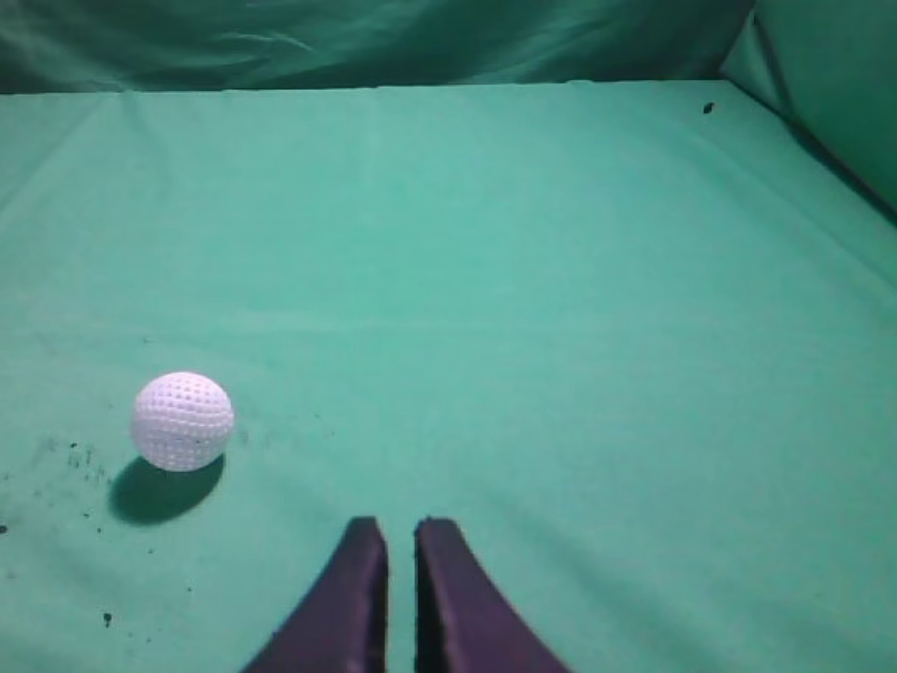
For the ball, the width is 4 cm.
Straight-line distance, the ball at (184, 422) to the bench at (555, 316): 19 cm.
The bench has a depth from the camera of 39 cm.
